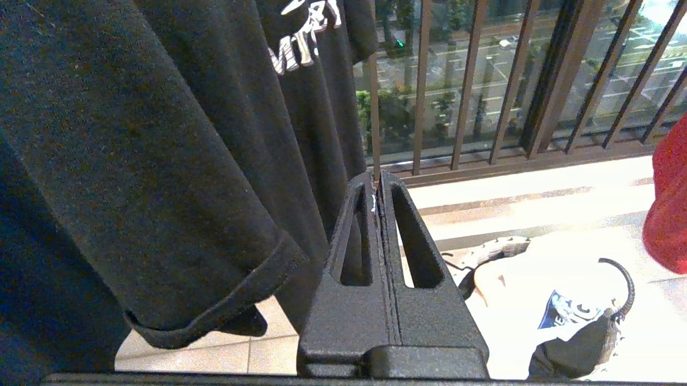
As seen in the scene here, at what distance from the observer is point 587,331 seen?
758 millimetres

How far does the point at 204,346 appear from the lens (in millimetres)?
1106

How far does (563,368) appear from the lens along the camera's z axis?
2.405 feet
